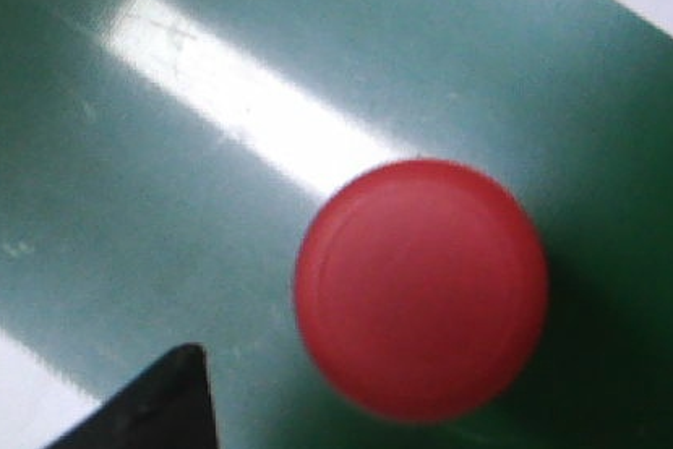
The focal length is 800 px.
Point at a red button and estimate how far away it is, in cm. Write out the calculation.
Pixel: (422, 273)
Endpoints: (421, 159), (421, 420)
Size in the image = 420 - 159 = 261 px
Physical size ~ 3.9 cm
Distance from the camera = focal length * physical size / size in the image = 800 * 3.9 / 261 = 12.0 cm
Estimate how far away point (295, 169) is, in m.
0.194
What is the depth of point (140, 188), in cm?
19.4
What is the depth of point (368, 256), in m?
0.118
